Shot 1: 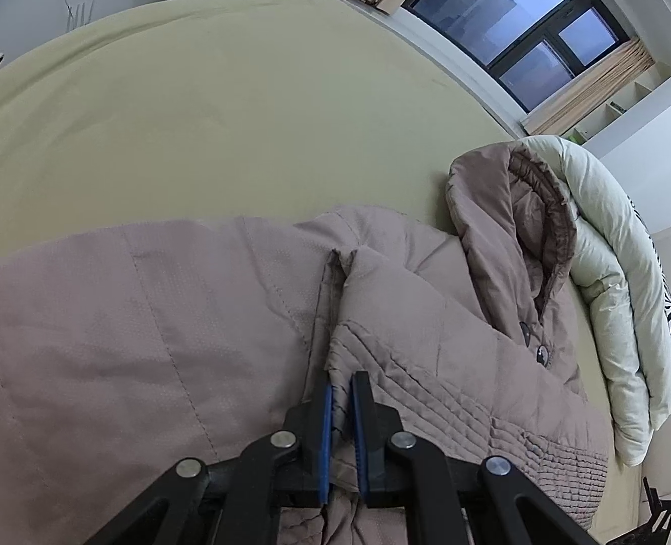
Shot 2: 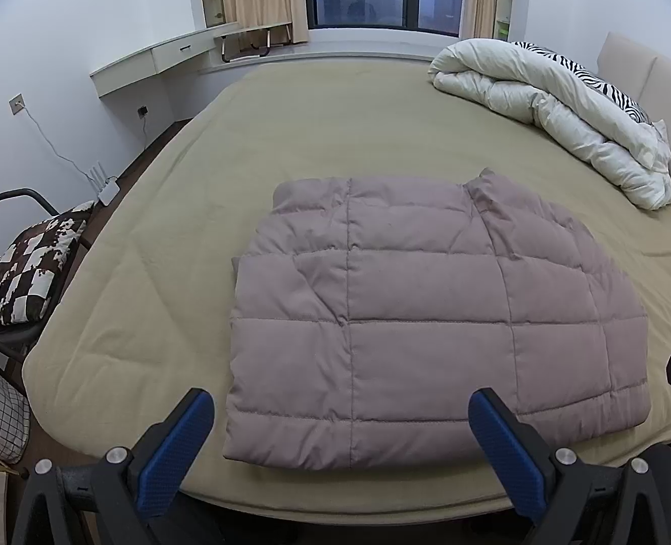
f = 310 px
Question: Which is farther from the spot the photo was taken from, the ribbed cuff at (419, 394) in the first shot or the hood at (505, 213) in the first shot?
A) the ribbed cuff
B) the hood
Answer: B)

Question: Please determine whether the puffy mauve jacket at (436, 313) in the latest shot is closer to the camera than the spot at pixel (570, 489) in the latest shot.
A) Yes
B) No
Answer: B)

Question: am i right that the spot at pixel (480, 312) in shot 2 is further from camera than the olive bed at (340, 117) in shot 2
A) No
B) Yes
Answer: A)

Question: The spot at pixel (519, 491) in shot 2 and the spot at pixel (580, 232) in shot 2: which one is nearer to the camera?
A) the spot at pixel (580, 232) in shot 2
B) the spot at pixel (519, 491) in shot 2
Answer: B)

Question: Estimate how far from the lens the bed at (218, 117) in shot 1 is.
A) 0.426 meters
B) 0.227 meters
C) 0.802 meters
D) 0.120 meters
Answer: B)

